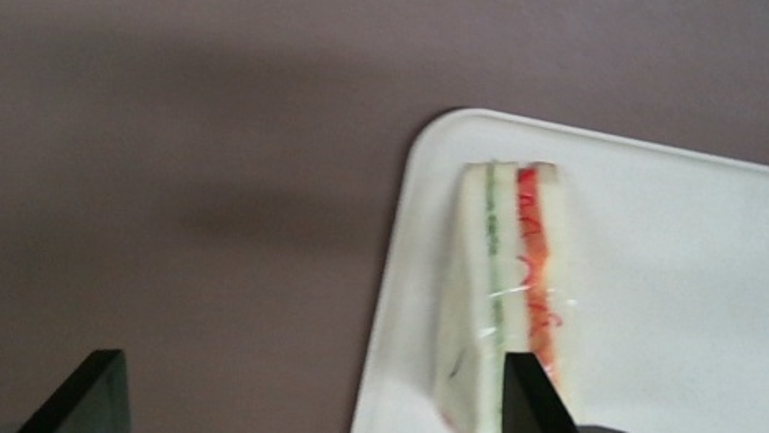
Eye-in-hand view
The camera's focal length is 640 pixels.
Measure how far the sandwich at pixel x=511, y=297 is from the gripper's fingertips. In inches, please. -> 6in
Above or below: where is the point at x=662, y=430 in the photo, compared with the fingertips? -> below
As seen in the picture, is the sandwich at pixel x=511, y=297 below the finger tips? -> no
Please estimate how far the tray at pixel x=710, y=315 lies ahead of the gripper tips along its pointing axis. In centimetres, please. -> 18cm
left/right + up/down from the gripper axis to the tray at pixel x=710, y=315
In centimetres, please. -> 20cm right; 7cm down
